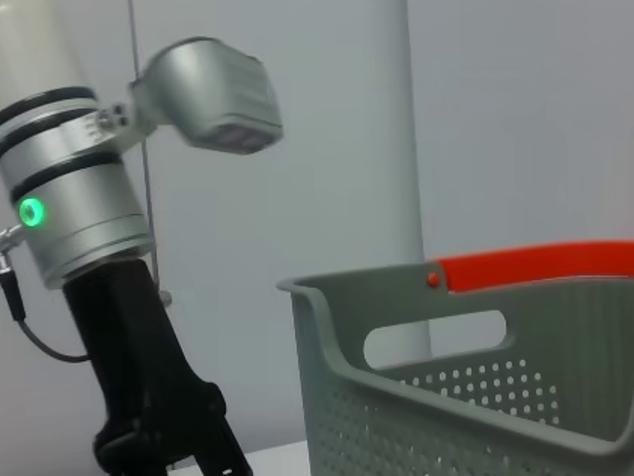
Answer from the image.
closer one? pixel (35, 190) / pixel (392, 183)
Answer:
pixel (35, 190)
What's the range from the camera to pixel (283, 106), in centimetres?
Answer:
89.2
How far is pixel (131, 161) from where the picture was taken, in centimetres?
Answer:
84.2
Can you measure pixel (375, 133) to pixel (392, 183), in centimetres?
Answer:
5.4
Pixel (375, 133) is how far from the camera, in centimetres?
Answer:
93.1
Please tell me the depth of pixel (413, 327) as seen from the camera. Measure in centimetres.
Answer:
96.5
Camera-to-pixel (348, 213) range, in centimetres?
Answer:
92.6
